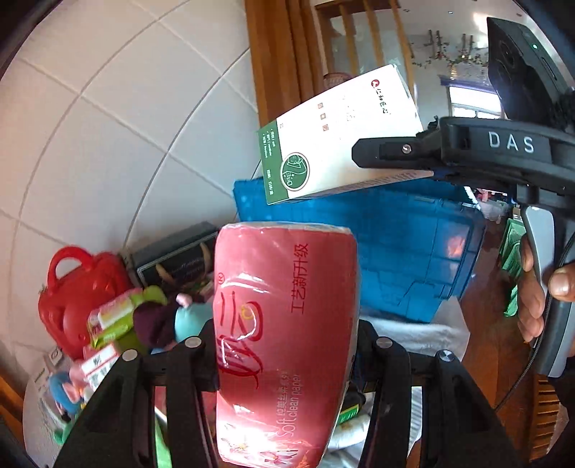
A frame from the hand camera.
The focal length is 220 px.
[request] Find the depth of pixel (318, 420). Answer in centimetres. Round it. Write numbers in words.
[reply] Seven centimetres
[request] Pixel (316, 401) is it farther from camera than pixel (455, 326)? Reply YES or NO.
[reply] NO
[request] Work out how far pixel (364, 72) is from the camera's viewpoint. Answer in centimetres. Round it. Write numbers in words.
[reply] One hundred twenty-four centimetres
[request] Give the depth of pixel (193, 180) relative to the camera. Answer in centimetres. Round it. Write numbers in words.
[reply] Seventy-seven centimetres
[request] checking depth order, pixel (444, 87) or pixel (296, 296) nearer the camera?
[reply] Pixel (296, 296)
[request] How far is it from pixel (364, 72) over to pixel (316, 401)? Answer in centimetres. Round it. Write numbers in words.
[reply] One hundred ninety centimetres
